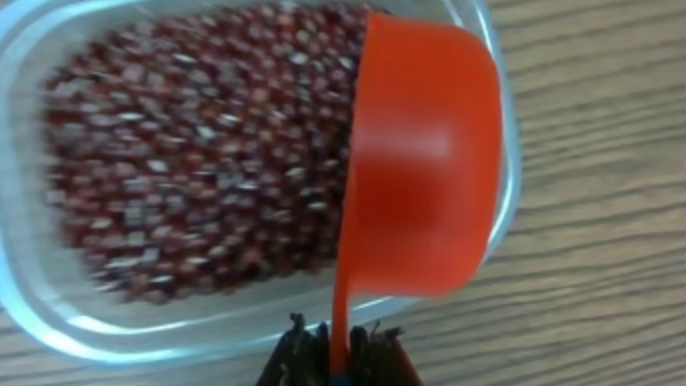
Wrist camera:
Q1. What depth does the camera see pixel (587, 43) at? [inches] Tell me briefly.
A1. The z-distance from the camera to pixel (587, 43) is 10.9 inches.

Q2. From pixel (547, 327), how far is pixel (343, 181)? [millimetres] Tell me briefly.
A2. Pixel (547, 327) and pixel (343, 181) sit about 125 millimetres from each other.

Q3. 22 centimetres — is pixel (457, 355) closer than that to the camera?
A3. nope

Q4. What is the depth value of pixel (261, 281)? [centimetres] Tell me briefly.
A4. The z-distance from the camera to pixel (261, 281) is 21.5 centimetres.

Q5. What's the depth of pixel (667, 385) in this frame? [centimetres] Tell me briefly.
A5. Measured from the camera, pixel (667, 385) is 29.6 centimetres away.

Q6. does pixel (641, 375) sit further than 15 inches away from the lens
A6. nope

